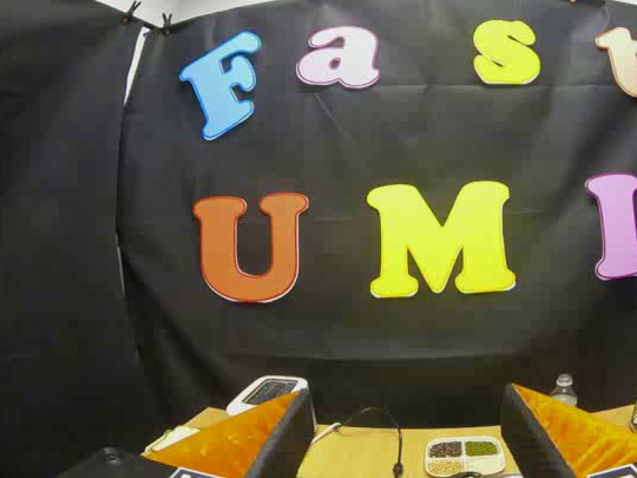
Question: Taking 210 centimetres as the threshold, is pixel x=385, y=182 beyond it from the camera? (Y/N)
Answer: N.

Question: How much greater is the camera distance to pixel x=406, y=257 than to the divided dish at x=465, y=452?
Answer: 25.1 centimetres.

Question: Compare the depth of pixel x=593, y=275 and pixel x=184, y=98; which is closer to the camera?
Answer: Pixel x=593, y=275.

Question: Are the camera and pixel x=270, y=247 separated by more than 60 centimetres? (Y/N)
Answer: Y.

